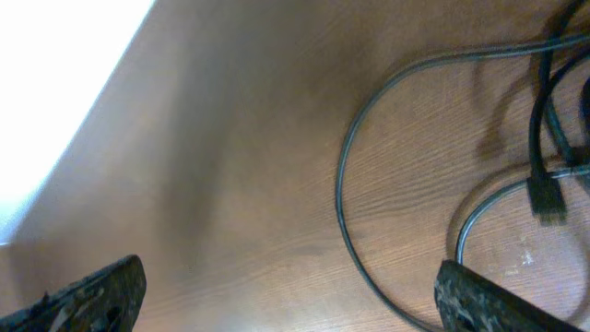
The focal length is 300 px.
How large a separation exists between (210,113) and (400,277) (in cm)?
28.9

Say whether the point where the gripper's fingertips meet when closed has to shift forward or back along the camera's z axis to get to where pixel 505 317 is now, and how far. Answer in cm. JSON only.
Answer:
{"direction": "back", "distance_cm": 3.0}

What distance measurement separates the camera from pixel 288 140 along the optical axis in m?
0.323

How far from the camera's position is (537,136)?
19.7 cm

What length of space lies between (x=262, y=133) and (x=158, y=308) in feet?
1.218

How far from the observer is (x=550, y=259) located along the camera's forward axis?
0.205m

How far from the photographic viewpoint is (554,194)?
18.3 centimetres

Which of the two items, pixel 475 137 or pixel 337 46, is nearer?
pixel 475 137

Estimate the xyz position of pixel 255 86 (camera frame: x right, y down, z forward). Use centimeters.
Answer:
(-4.2, -9.0, 34.2)

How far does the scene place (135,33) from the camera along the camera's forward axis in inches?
18.65

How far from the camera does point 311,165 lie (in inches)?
12.14

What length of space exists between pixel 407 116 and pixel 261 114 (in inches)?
6.33

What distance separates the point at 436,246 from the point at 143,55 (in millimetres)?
480

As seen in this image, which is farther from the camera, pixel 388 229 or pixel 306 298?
pixel 306 298

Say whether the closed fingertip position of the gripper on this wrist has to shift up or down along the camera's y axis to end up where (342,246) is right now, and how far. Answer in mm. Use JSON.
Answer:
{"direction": "down", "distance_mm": 45}

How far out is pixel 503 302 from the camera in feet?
0.220

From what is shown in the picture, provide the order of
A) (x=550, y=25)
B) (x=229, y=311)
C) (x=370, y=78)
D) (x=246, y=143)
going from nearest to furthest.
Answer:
(x=550, y=25), (x=370, y=78), (x=246, y=143), (x=229, y=311)

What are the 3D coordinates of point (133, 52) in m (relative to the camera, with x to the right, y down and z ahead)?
(-0.258, -0.184, 0.482)

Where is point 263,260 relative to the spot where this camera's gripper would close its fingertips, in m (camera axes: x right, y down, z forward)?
(-0.035, 0.078, 0.261)

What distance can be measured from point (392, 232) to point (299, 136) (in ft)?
0.430

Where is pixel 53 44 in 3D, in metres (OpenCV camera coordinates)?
(-0.350, -0.177, 0.435)

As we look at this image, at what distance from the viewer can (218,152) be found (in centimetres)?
38.5

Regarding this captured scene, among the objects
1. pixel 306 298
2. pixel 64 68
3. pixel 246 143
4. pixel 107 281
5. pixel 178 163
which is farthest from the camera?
pixel 64 68

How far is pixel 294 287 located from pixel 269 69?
0.243 metres

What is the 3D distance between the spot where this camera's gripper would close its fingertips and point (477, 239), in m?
0.197

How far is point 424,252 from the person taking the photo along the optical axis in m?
0.252

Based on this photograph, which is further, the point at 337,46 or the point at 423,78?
the point at 337,46
